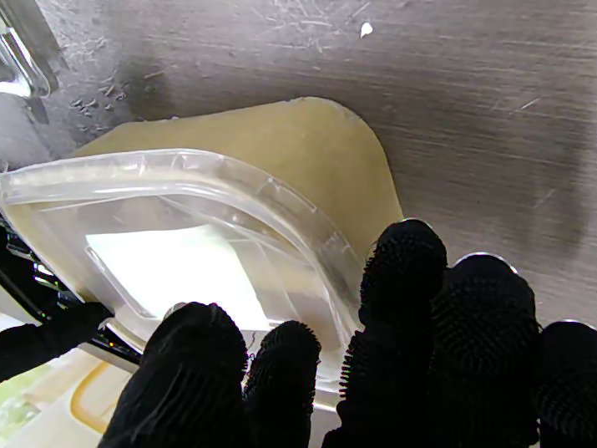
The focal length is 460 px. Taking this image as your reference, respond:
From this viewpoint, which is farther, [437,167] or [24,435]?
[24,435]

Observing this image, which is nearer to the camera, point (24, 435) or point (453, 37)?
point (453, 37)

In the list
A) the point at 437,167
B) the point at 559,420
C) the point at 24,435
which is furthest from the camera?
the point at 24,435

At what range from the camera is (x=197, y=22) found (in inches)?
6.29

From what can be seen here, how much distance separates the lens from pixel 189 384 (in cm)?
9.2

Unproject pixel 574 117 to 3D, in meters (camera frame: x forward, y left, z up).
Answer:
(0.112, -0.072, 0.028)

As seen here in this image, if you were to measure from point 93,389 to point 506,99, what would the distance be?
1.757 feet

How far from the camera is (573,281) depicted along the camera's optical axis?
0.145 meters

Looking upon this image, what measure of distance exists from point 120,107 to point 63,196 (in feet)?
0.179

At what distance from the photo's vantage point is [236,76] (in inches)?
6.53

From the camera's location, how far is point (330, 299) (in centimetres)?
14.6

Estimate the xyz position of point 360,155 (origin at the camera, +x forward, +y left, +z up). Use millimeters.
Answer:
(144, -20, 22)

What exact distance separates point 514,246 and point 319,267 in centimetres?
7.1

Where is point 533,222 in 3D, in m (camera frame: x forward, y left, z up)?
(0.138, -0.075, 0.000)

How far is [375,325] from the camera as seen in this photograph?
112 mm

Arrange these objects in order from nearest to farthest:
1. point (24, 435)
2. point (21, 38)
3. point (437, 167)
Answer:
1. point (437, 167)
2. point (21, 38)
3. point (24, 435)

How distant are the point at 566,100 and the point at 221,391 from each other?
10.7 cm

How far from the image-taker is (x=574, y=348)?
87mm

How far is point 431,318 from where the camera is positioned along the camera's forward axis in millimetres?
106

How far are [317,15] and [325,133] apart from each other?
0.033m

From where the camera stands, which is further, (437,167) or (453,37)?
(437,167)

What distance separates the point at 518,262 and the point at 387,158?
0.193ft

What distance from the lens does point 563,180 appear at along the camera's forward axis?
0.124 meters
